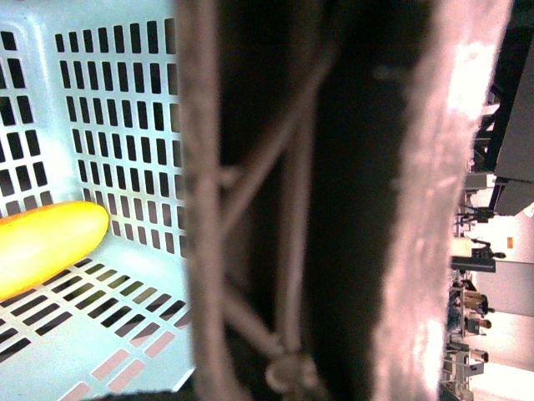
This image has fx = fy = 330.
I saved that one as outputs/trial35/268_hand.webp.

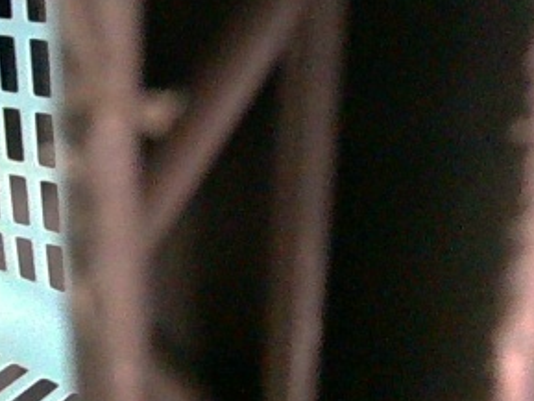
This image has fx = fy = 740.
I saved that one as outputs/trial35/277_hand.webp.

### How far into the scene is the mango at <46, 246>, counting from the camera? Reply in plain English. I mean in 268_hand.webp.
It's 245 mm away.

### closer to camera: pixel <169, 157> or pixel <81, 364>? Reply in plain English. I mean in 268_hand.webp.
That would be pixel <81, 364>.

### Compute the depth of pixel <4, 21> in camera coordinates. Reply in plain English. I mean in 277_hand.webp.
267 mm from the camera.

